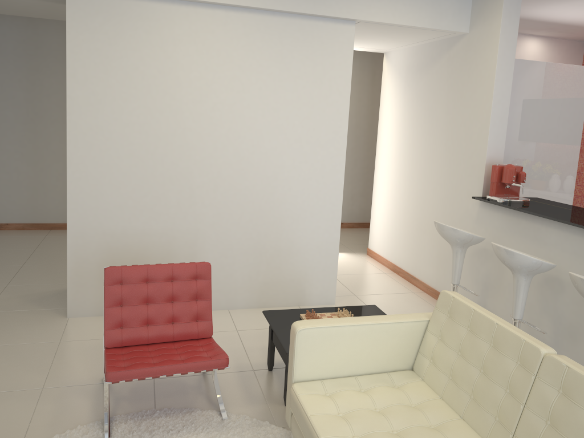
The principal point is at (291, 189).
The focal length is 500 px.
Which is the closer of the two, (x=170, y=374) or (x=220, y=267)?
(x=170, y=374)

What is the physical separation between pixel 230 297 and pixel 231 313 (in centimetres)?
16

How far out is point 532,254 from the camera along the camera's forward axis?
409cm

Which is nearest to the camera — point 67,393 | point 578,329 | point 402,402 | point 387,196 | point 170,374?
point 402,402

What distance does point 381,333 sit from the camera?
280cm

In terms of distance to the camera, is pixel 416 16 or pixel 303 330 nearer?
pixel 303 330

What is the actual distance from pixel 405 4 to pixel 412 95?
1.45 m

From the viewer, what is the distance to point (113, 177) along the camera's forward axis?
4326 millimetres

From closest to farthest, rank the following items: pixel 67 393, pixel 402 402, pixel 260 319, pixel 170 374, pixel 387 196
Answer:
pixel 402 402, pixel 170 374, pixel 67 393, pixel 260 319, pixel 387 196

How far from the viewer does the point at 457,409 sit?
247cm

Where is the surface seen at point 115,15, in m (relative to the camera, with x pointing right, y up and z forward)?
(-1.45, 1.43, 4.14)

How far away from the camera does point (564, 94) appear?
502cm

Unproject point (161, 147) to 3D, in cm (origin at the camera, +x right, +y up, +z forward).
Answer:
(-114, 36, 440)

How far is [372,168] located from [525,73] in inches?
160

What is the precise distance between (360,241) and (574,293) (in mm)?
4284

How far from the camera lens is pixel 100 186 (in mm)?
4310

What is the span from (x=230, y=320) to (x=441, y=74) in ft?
11.0

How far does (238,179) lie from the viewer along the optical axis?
4.63 m

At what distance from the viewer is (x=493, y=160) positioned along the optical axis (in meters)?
4.70

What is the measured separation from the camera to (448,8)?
15.9 ft

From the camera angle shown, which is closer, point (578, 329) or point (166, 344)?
point (166, 344)

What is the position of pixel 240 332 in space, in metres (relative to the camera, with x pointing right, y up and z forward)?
(-0.43, -1.22, 4.30)

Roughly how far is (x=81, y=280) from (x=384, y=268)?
367 cm
